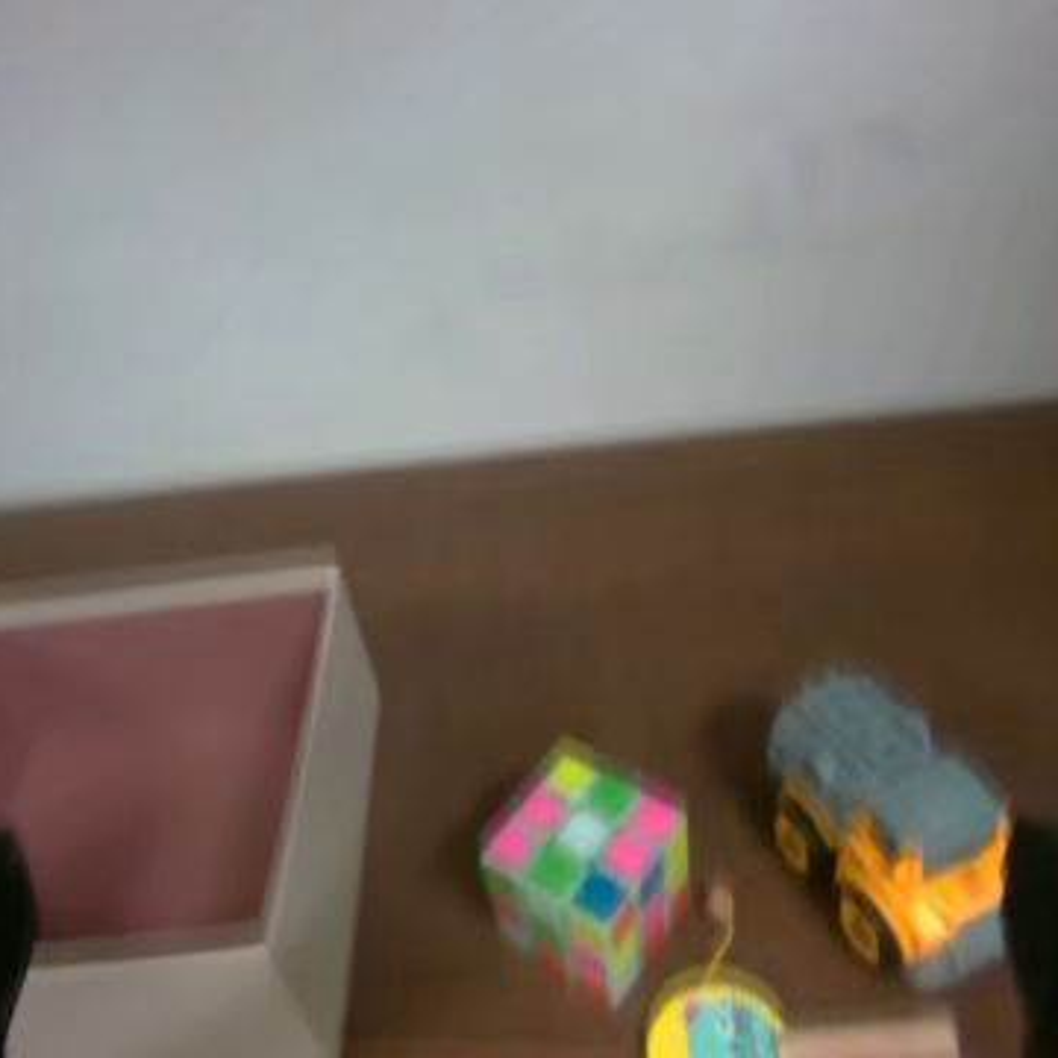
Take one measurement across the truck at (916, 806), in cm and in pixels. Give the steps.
True span ≈ 6.5 cm
Opposite edges: (833, 887), (962, 763)
Span in the image = √((962 - 833)² + (887 - 763)²) = 179 px
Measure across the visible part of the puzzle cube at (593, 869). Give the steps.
True span ≈ 7.8 cm
Opposite edges: (505, 808), (672, 924)
Span in the image = √((672 - 505)² + (924 - 808)²) = 203 px
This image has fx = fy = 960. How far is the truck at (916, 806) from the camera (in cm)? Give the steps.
Distance = focal length · true span / span in the image = 960 · 6.5 / 179 = 34.9 cm
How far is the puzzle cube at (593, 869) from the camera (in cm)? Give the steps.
Distance = focal length · true span / span in the image = 960 · 7.8 / 203 = 36.9 cm
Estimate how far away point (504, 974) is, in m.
0.371
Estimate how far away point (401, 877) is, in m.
0.412
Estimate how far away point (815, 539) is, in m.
0.549
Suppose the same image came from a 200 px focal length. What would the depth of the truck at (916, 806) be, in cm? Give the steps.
Distance = focal length · true span / span in the image = 200 · 6.5 / 179 = 7.3 cm
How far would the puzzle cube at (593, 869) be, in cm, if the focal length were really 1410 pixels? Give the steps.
Distance = focal length · true span / span in the image = 1410 · 7.8 / 203 = 54.2 cm
